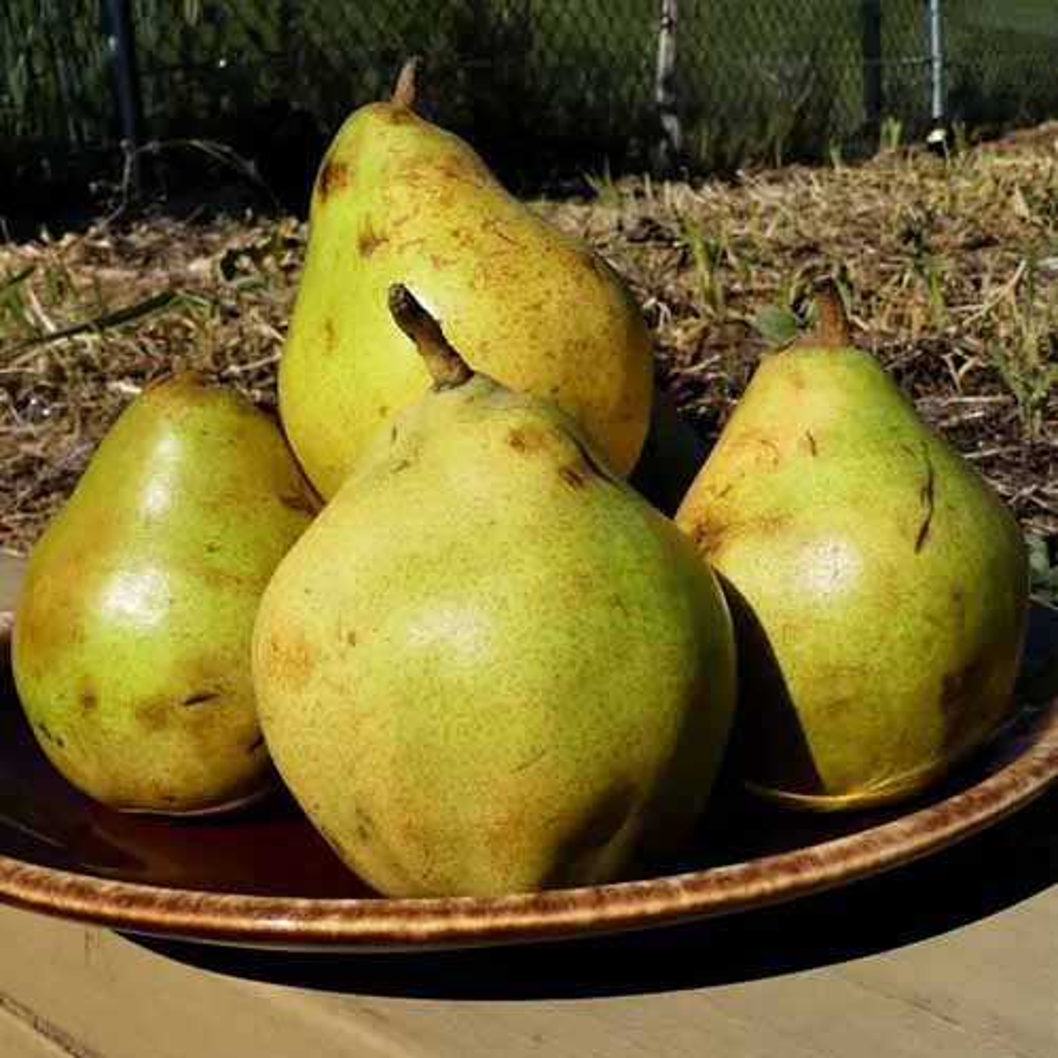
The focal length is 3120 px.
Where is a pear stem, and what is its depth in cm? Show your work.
Position in the image: (428, 339)
Opposite edges: (392, 286), (460, 384)
Span in the image = sqrt((460 - 392)**2 + (384 - 286)**2) = 119 px
Physical span ~ 2.0 cm
Distance from the camera = focal length * physical span / span in the image = 3120 * 2.0 / 119 = 52.4 cm
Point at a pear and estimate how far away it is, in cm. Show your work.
Position in the image: (491, 654)
Opposite edges: (407, 290), (546, 887)
Span in the image = sqrt((546 - 407)**2 + (887 - 290)**2) = 613 px
Physical span ~ 9.8 cm
Distance from the camera = focal length * physical span / span in the image = 3120 * 9.8 / 613 = 49.9 cm
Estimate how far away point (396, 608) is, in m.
0.496
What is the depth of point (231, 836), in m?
0.570
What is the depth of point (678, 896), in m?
0.485
